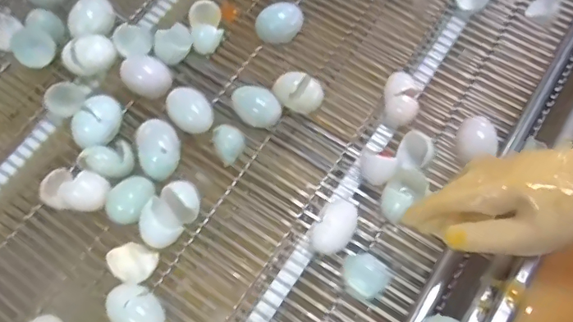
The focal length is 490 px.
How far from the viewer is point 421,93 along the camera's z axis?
589 millimetres

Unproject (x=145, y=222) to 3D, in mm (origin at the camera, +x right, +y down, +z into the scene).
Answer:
(-141, 62, 499)

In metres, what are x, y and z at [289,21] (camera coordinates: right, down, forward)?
(0.004, -0.171, 0.611)

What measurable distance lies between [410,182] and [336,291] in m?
0.142

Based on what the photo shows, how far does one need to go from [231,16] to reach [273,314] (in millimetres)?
388

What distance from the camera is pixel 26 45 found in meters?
0.613

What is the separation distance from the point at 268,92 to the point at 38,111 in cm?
27.3

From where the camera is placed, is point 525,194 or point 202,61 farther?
point 202,61

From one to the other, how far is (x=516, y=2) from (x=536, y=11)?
0.108 feet

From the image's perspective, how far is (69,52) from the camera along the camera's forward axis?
589mm

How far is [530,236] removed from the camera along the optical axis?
1.165 ft

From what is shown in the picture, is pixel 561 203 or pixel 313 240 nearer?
pixel 561 203

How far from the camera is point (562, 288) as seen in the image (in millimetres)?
425

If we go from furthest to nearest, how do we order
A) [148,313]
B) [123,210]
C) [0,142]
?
[0,142] → [123,210] → [148,313]

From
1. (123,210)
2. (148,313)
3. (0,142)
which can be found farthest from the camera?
(0,142)

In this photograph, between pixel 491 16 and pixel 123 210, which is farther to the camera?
pixel 491 16

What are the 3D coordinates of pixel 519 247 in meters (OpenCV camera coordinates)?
(0.178, 0.066, 0.364)

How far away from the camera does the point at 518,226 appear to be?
357 mm

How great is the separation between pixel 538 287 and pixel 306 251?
0.223 meters

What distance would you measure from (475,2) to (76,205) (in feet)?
1.765

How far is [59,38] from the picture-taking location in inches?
24.93

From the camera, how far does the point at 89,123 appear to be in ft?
1.783

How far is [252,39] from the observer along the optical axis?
25.89 inches
